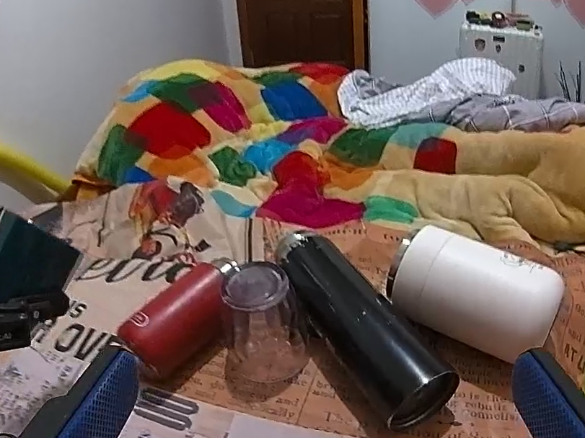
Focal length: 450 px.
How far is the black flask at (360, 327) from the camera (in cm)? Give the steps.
Physical size ≈ 5.7 cm
Opposite edges: (334, 352), (389, 301)
Size in pixels = √((389 − 334)² + (352 − 301)²) = 75 px
Depth = focal length × physical size / size in pixels = 450 × 5.7 / 75 = 34.2 cm
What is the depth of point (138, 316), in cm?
34.3
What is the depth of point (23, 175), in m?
1.329
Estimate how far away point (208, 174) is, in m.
0.803
